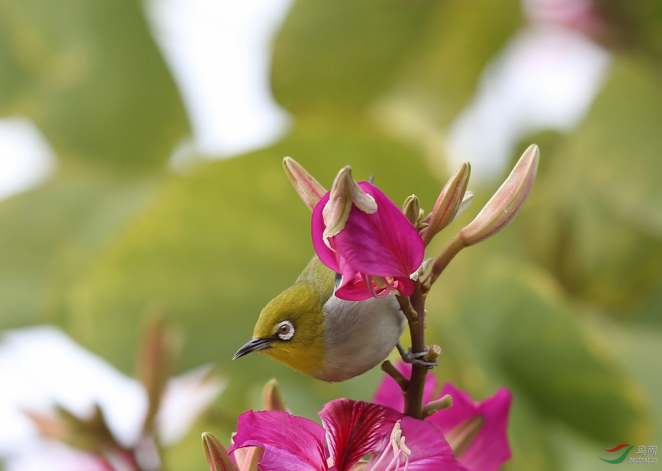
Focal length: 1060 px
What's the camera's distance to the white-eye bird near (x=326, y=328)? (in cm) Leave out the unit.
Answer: 33.9
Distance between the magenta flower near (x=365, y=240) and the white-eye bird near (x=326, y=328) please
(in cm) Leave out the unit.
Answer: 4.1
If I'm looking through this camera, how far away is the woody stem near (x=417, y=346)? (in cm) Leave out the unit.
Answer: 32.0
